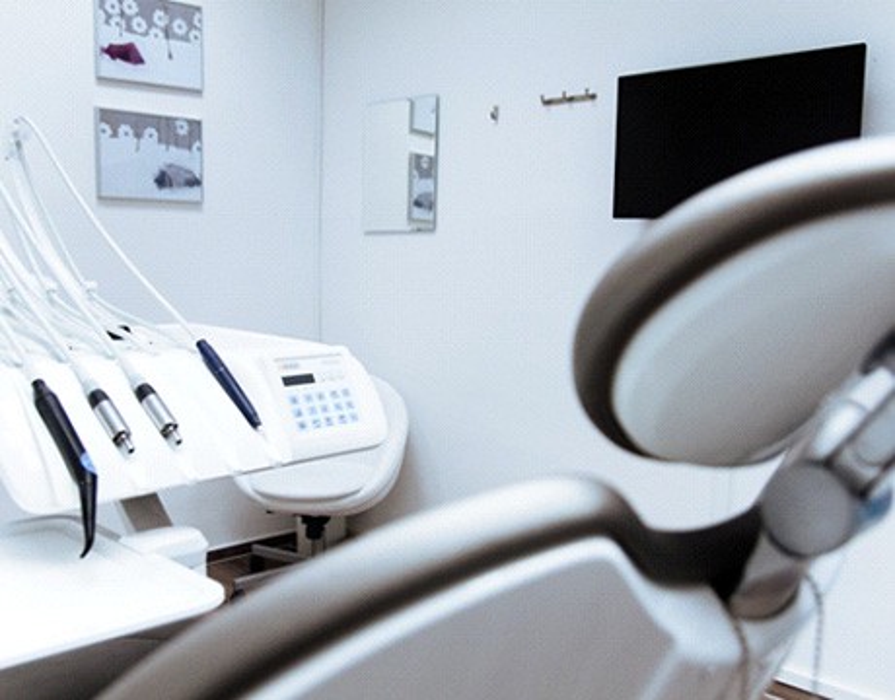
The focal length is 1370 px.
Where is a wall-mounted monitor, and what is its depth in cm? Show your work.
Pixel: (728, 121)
Endpoints: (615, 162), (862, 72)
Span in the image = sqrt((862 - 615)^2 + (162 - 72)^2) = 263 px
True span ≈ 52.0 cm
Distance = focal length * true span / span in the image = 1370 * 52.0 / 263 = 270.9 cm
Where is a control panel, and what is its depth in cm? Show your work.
Pixel: (325, 403)
Endpoints: (275, 356), (374, 444)
Span in the image = sqrt((374 - 275)^2 + (444 - 356)^2) = 132 px
True span ≈ 18.5 cm
Distance = focal length * true span / span in the image = 1370 * 18.5 / 132 = 192.0 cm
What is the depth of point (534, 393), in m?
3.242
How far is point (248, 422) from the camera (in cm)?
182.3
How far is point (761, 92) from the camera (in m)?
2.643
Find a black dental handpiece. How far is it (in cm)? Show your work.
Pixel: (71, 455)
Endpoints: (41, 380), (92, 545)
Span in the image = sqrt((92 - 41)^2 + (545 - 380)^2) = 173 px
True span ≈ 20.9 cm
Distance = focal length * true span / span in the image = 1370 * 20.9 / 173 = 165.5 cm
